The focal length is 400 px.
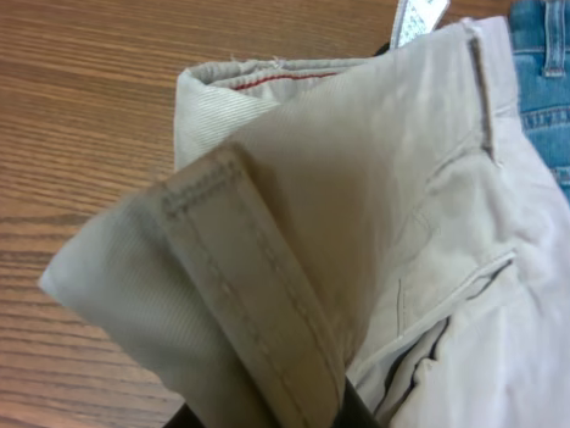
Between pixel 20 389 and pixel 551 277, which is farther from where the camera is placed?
pixel 20 389

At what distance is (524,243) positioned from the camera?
0.215m

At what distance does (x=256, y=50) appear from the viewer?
0.269 metres

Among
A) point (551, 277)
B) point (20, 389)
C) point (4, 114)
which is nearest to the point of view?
point (551, 277)

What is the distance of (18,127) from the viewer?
25.6 centimetres

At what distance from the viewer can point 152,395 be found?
0.237m

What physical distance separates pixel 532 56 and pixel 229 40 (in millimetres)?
190

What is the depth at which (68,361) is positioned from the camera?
0.781 feet

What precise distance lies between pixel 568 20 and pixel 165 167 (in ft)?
0.860

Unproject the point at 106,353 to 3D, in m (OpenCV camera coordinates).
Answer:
(-0.110, 0.086, 0.240)

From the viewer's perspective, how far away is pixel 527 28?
0.239 metres

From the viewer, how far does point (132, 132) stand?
0.258 m

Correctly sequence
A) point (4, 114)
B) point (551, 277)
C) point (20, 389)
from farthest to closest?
1. point (4, 114)
2. point (20, 389)
3. point (551, 277)

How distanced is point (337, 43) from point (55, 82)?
19.4cm

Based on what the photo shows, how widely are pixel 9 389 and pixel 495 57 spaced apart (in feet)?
1.156

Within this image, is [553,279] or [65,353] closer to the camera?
[553,279]

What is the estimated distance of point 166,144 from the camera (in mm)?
258

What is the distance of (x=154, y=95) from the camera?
262 mm

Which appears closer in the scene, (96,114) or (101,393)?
(101,393)

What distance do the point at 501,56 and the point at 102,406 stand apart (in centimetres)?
31.6

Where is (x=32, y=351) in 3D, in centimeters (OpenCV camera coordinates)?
(-15.6, 8.5, 23.8)

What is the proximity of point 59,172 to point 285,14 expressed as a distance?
18.7 cm

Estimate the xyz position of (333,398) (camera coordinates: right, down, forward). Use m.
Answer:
(0.008, 0.029, 0.063)
